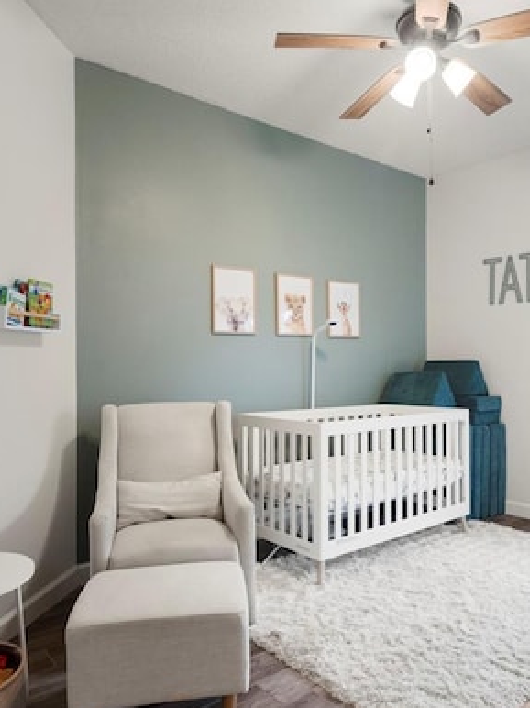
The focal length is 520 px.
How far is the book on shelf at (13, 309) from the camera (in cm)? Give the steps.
Endpoints: (14, 286), (12, 328)
Actual span ≈ 17.1 cm
Span in the image = √((14 - 12)² + (328 - 286)²) = 42 px
Depth = focal length · actual span / span in the image = 520 · 17.1 / 42 = 211.7 cm
